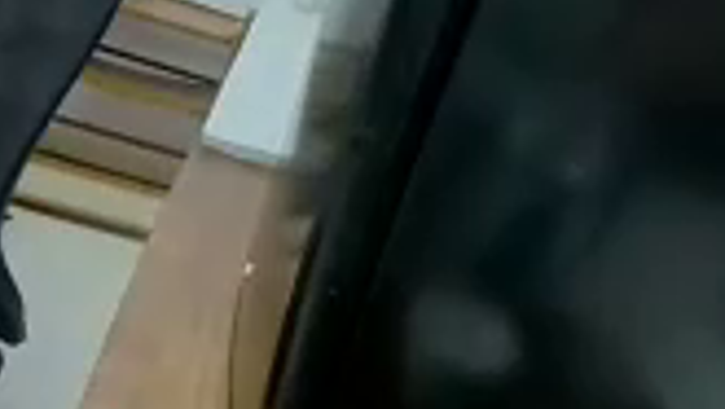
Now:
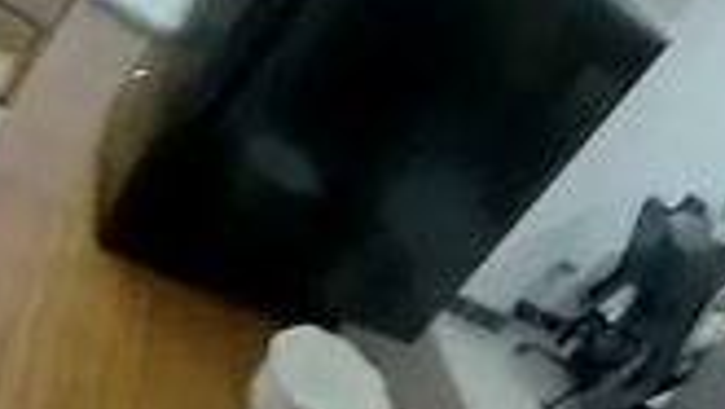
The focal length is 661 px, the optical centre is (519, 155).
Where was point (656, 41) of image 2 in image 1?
out of view
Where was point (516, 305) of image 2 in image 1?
out of view
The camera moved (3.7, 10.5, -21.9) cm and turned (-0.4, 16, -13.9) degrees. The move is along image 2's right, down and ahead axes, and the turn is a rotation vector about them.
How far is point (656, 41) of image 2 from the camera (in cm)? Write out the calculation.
Match in image 1: out of view, so can't triangulate
Estimated depth ≈ 68.0 cm
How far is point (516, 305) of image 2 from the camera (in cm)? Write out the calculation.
Match in image 1: out of view, so can't triangulate
Estimated depth ≈ 302.8 cm
